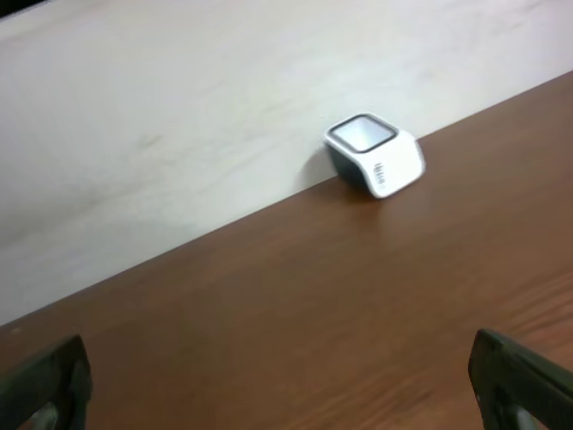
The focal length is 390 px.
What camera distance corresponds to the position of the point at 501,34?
0.641 m

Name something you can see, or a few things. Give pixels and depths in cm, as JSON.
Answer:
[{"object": "wall", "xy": [137, 120], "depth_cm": 55.9}, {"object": "scanner", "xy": [373, 152], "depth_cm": 52.2}]

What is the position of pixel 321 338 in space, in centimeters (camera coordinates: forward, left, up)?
(35.8, -3.2, -11.4)

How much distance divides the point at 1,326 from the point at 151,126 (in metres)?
0.409

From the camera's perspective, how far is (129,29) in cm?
51.7

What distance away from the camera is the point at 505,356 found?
0.269ft

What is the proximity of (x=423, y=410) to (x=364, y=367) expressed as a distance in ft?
0.189

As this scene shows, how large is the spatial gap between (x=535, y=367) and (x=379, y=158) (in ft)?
1.507

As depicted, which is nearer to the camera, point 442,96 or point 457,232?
point 457,232

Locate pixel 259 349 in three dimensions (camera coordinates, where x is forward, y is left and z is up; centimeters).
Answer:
(37.3, 2.6, -13.0)

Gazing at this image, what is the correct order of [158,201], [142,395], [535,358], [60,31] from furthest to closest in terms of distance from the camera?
[158,201]
[60,31]
[142,395]
[535,358]

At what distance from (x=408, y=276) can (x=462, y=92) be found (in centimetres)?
42.5

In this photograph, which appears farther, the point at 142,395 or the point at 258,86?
the point at 258,86

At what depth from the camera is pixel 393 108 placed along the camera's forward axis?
0.643m

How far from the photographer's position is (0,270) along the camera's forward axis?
589 mm

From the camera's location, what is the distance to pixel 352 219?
0.520 metres

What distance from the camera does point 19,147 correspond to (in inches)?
21.11

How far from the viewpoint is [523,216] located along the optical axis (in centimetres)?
40.3
